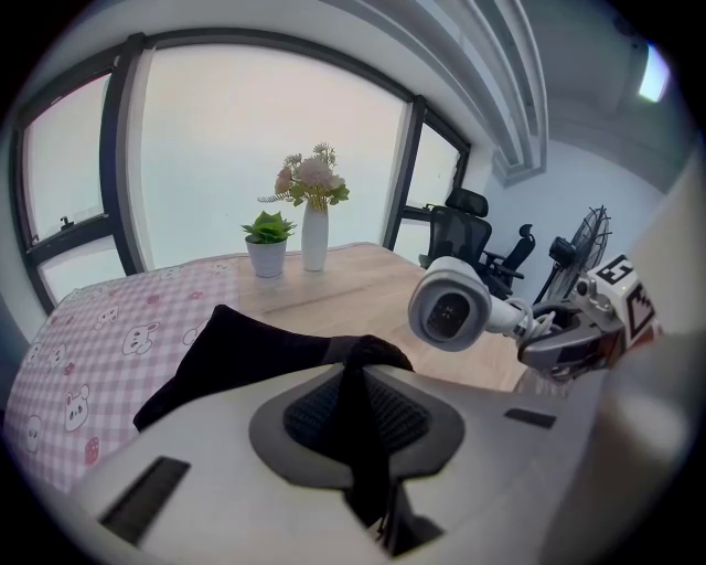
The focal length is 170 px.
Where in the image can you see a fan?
(585, 238)

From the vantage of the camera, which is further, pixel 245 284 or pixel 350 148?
pixel 350 148

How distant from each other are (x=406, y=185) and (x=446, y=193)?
0.762 metres

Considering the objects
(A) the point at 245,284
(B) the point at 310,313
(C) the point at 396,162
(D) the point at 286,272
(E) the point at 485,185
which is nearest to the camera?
(B) the point at 310,313

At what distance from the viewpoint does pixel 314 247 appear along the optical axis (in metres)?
0.447

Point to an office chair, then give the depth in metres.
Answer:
(458, 226), 1.137 metres

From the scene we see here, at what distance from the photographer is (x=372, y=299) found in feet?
1.340

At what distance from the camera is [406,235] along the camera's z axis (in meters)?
1.494

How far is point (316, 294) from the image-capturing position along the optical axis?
39.0cm

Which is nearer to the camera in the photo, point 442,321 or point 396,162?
point 442,321

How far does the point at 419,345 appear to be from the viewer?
29.7 centimetres

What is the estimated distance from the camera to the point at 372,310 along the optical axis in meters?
0.371

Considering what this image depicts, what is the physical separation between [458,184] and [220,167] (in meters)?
2.093

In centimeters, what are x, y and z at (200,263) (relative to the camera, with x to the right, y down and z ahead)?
(-48.5, -5.8, 41.9)

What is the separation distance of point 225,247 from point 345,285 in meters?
0.792

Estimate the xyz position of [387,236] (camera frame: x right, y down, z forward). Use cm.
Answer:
(28.3, -36.7, 132.2)

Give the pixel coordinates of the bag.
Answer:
(351, 381)

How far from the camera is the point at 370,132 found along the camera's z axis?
0.877m

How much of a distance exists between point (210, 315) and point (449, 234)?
4.689 feet

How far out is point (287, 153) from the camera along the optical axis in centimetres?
72.4
